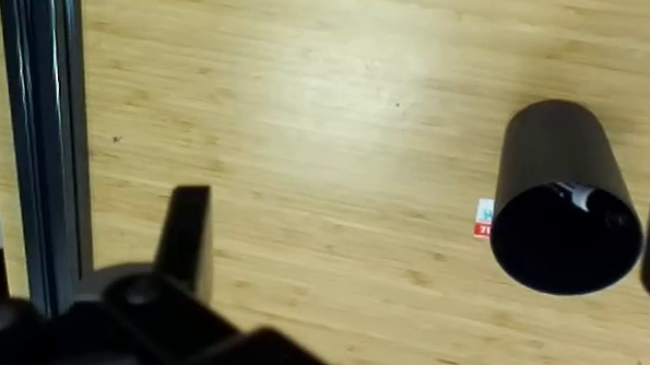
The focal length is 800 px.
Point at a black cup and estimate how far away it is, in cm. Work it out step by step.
Pixel: (567, 227)
Opposite edges: (520, 112), (586, 292)
Apparent size = √((586 - 520)² + (292 - 112)²) = 192 px
True size ≈ 13.3 cm
Distance = focal length × true size / apparent size = 800 × 13.3 / 192 = 55.4 cm
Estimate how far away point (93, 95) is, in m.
0.673
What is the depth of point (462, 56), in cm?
57.9
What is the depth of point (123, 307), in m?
0.111
